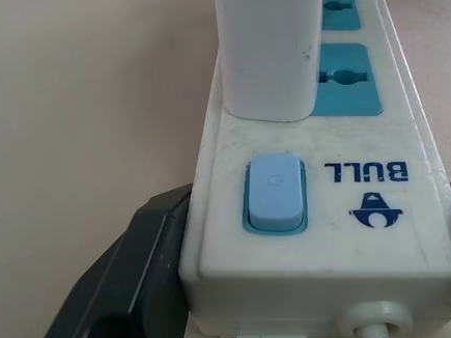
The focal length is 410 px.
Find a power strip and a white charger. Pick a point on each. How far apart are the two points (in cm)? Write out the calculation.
Power strip: pixel (400, 177), depth ≈ 9.1 cm
White charger: pixel (264, 16), depth ≈ 8.5 cm
Gap across the image ≈ 4.6 cm
Depth gap = 9.1 − 8.5 = 0.6 cm
Total distance = √(gap across the image² + depth gap²) = √(4.6² + 0.6²) = 4.6 cm
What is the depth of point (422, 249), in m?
0.079
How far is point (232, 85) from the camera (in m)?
0.099
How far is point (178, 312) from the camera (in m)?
0.079
